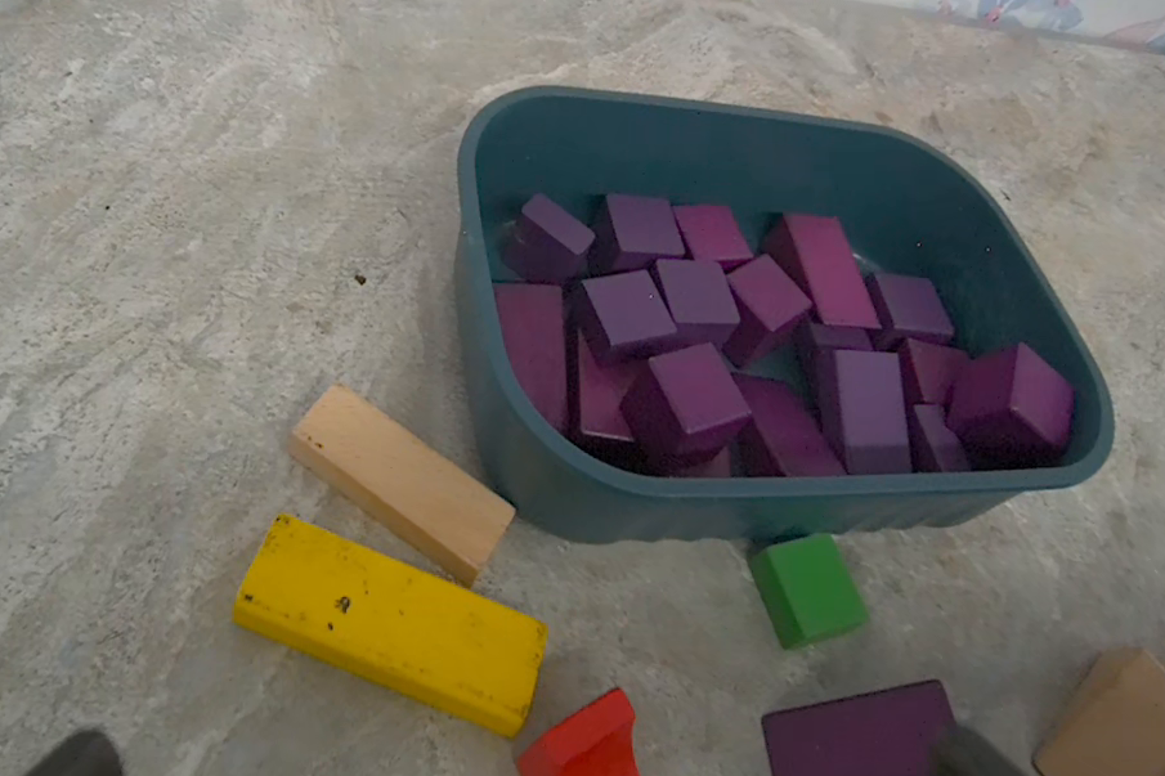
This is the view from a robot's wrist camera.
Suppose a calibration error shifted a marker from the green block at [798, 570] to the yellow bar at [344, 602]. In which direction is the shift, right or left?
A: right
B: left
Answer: B
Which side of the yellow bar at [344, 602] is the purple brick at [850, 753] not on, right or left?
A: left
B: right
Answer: A
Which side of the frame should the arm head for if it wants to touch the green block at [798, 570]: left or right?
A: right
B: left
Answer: A
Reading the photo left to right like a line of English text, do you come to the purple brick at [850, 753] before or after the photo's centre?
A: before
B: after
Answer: B
